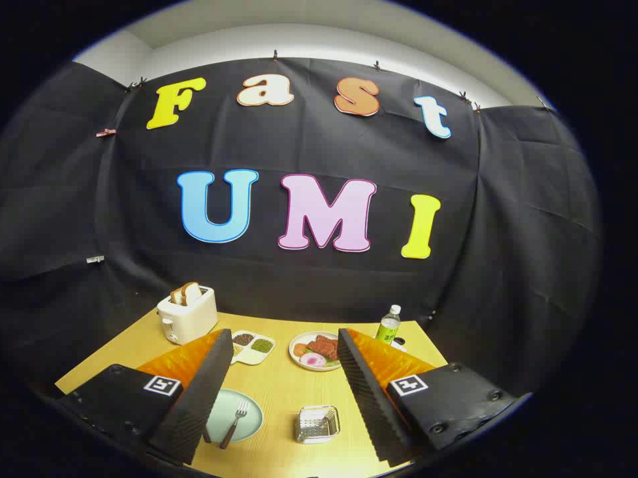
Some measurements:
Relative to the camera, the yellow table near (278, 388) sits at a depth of 43 cm.
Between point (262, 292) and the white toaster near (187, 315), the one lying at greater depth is point (262, 292).
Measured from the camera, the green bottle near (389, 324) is 56 cm away.
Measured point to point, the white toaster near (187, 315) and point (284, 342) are 34 cm apart.
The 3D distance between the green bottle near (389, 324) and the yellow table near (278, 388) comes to 37 cm.
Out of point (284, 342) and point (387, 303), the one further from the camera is point (387, 303).
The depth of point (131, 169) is 62 cm.
